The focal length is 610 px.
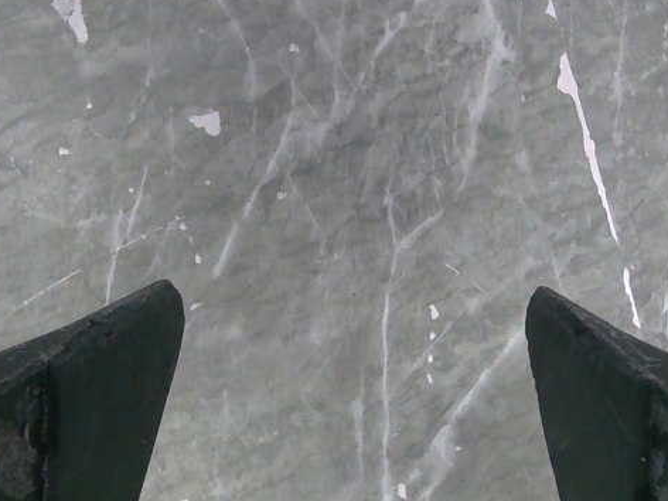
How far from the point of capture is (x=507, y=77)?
11.65 inches

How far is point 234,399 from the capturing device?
0.909ft

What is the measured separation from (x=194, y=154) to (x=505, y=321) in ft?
0.54

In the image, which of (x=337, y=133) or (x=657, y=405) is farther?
(x=337, y=133)

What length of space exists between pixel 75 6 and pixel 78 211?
0.09m

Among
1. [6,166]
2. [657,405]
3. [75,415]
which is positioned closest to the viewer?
[657,405]

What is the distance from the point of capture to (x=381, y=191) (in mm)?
287

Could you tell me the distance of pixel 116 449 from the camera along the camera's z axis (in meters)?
0.12

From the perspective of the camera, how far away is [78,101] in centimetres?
27.6

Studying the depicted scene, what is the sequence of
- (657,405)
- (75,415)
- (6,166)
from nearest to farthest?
(657,405), (75,415), (6,166)

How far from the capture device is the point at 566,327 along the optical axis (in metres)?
0.12

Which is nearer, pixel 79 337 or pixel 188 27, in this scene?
pixel 79 337

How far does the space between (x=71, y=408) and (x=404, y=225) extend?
0.20 metres

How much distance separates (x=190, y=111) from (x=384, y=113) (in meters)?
0.09

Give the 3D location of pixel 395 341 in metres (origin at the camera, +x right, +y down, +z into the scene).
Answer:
(0.029, 0.042, 0.285)

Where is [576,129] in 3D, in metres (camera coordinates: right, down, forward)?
(0.123, -0.061, 0.298)

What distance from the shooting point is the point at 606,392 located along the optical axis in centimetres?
9.5

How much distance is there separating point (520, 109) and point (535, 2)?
0.06 m

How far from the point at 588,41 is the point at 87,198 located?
25.4cm

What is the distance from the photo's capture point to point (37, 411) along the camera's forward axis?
90mm

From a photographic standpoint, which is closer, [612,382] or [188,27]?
[612,382]

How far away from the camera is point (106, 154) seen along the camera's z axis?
276 millimetres

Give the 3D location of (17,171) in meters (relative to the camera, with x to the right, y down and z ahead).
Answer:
(-0.136, -0.034, 0.272)
